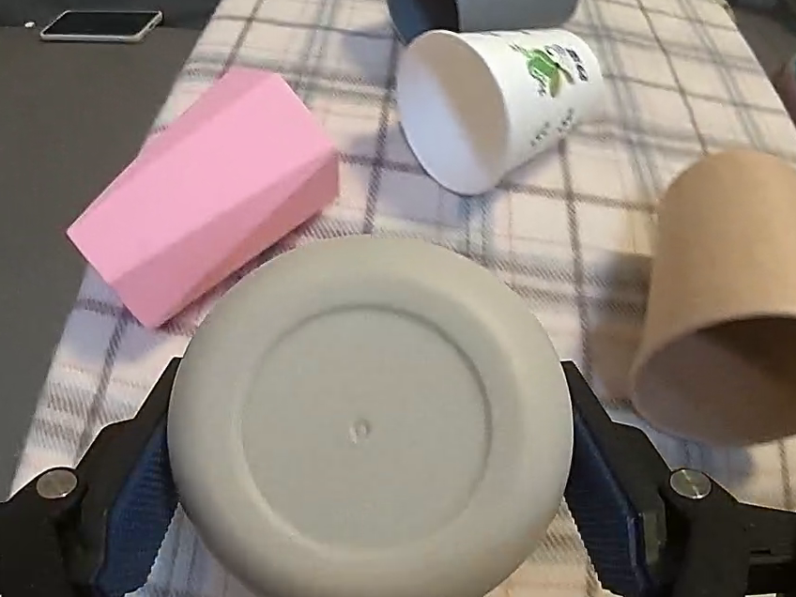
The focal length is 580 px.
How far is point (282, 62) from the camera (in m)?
0.319
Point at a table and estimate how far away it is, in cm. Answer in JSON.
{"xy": [674, 67], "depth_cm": 33.9}
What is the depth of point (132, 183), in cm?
19.1
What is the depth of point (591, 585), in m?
0.159
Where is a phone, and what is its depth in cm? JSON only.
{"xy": [99, 25], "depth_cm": 67.4}
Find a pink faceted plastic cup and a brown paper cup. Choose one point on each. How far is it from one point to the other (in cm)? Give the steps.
Pink faceted plastic cup: pixel (205, 193), depth: about 19.3 cm
Brown paper cup: pixel (745, 296), depth: about 14.2 cm
Offset in the image plane: about 16.9 cm
Depth offset = 19.3 - 14.2 = 5.1 cm
Distance = sqrt(offset in the image plane^2 + depth offset^2) = sqrt(16.9^2 + 5.1^2) = 17.7 cm
